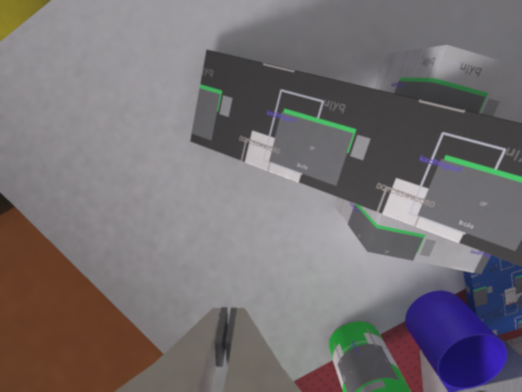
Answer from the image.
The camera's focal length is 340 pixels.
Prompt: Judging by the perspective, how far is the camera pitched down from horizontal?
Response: 70°

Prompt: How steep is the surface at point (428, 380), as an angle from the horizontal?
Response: 90°

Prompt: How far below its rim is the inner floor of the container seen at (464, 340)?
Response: 2.3 inches

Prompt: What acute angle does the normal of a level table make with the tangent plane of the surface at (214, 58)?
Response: 58°

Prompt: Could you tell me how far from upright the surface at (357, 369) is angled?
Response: 0°

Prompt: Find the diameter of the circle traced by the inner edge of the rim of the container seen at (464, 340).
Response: 2.3 inches

